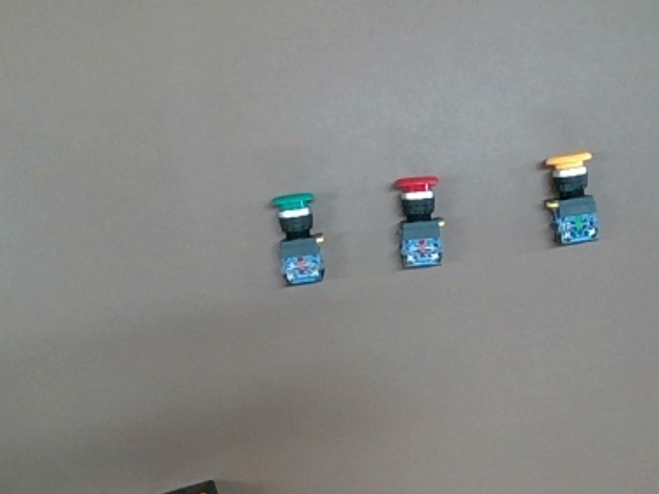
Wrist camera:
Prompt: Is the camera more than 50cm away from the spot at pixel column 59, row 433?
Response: Yes.

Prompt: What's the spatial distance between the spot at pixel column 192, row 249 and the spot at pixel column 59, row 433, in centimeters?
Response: My estimate is 21.7cm.

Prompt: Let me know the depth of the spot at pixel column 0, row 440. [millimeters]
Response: It's about 636mm away.

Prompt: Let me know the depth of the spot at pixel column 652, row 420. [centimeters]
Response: I'd estimate 60.9cm.

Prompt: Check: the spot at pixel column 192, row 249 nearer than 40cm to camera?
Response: No.

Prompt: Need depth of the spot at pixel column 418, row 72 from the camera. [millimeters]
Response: 597mm or so.

